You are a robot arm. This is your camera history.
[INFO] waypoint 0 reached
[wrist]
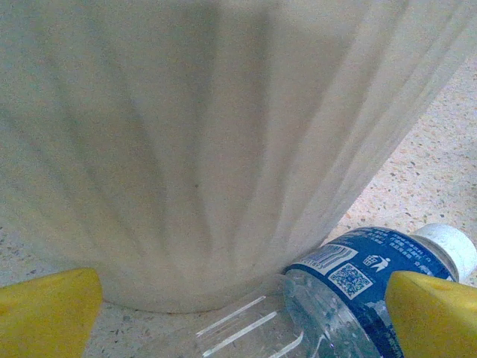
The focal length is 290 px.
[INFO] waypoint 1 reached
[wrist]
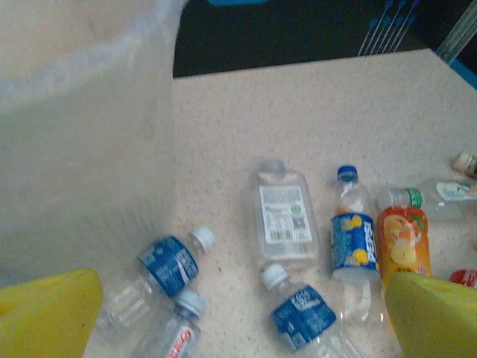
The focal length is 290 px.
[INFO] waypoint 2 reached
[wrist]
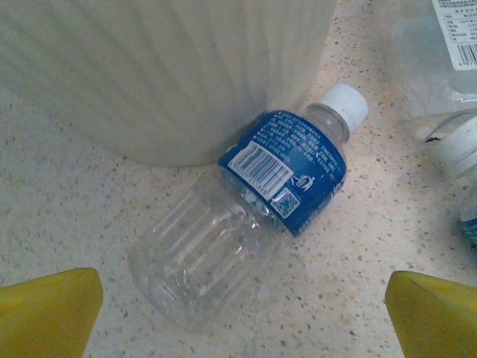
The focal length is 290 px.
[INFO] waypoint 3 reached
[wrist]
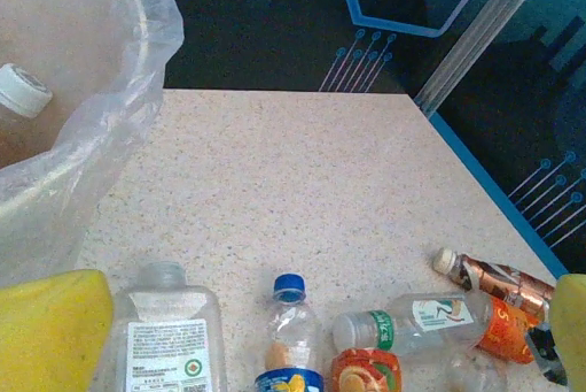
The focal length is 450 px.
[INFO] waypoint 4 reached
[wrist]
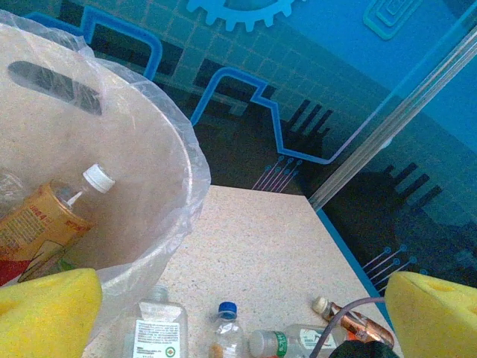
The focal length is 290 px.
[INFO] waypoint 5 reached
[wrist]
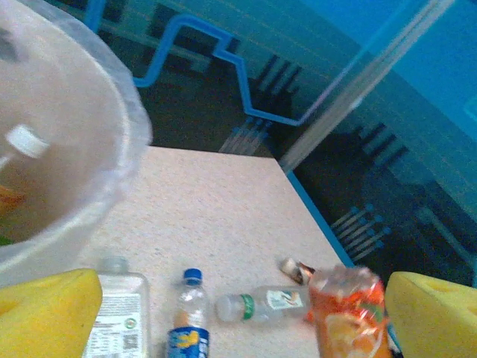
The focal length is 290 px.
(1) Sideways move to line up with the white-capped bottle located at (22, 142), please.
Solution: Left: 19.7 centimeters.
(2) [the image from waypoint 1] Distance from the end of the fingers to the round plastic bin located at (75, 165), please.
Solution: About 12.5 centimeters.
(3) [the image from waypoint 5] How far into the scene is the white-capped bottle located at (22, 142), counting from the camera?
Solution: About 25.6 centimeters.
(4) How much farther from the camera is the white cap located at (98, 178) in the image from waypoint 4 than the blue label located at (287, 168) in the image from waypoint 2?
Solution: 16.1 centimeters.
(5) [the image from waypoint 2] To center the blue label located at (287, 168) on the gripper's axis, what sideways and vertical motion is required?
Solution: Right: 2.1 centimeters, then up: 1.3 centimeters.
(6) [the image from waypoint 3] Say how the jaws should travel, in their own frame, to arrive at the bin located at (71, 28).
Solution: Left: 13.7 centimeters, then up: 1.5 centimeters, then forward: 16.3 centimeters.
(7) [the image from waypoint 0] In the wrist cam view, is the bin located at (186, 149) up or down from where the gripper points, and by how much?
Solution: Up: 5.3 centimeters.
